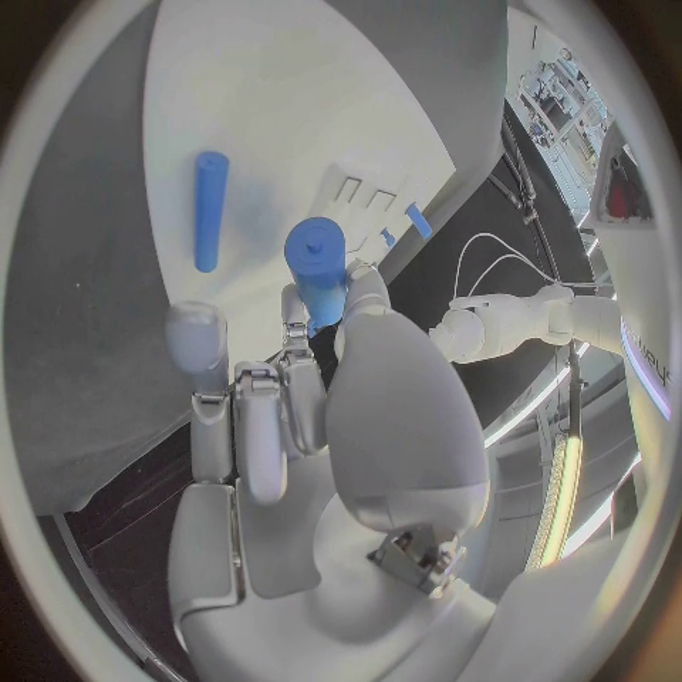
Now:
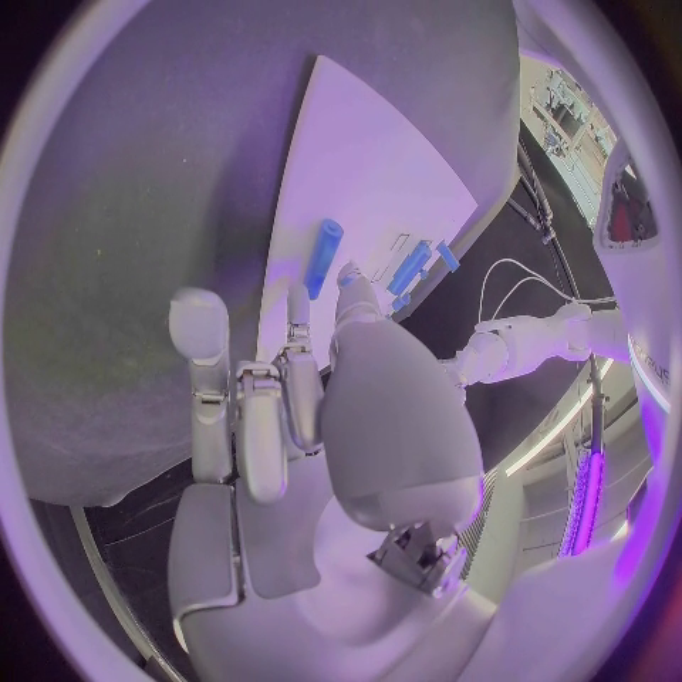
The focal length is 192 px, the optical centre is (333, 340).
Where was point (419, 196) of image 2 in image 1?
[377, 136]
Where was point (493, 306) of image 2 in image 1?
[470, 281]
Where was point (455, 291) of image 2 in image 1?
[430, 265]
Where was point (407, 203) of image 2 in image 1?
[358, 143]
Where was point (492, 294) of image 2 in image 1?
[469, 269]
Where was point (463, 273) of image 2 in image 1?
[439, 246]
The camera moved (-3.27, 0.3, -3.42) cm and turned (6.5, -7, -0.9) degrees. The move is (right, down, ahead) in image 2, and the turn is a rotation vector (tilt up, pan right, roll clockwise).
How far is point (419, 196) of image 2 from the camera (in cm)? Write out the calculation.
Same point in image 1: (377, 136)
Lens distortion: too large to triangulate
Depth ≈ 14.5 cm
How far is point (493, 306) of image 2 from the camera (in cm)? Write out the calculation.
Same point in image 1: (470, 281)
Lens distortion: too large to triangulate
Depth ≈ 63.2 cm
